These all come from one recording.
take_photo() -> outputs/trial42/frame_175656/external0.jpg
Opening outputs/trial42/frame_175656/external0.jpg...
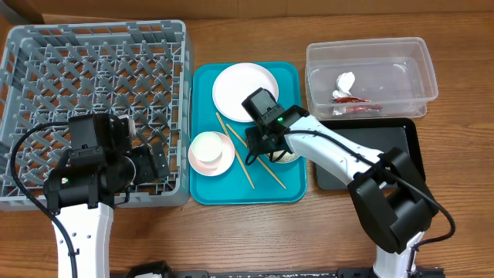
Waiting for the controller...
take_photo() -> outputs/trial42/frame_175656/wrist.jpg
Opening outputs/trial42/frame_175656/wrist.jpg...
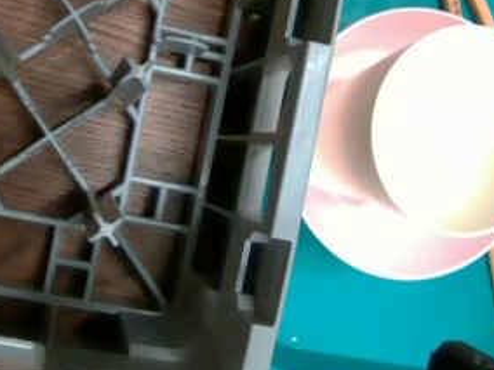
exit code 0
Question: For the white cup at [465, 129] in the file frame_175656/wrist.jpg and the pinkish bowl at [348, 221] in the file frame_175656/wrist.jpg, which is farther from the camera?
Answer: the pinkish bowl

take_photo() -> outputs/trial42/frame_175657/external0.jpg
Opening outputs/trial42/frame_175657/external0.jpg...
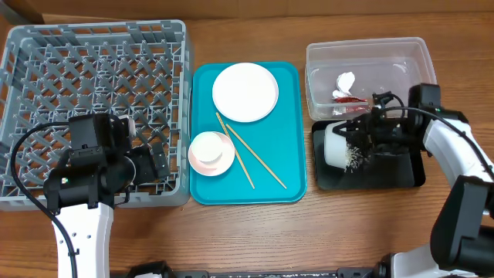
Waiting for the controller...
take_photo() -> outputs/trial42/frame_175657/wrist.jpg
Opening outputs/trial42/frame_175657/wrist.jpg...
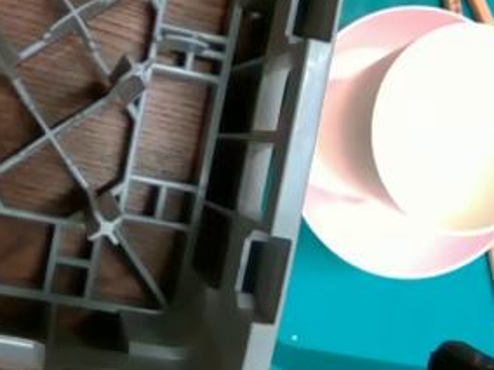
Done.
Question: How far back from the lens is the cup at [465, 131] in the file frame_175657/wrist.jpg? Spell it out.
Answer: twenty-two centimetres

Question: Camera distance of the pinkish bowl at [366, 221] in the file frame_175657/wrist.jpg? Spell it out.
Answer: twenty-seven centimetres

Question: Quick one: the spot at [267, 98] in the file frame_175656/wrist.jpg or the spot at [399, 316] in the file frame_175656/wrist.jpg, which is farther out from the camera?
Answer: the spot at [399, 316] in the file frame_175656/wrist.jpg

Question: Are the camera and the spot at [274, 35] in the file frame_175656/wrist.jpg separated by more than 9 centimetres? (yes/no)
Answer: yes

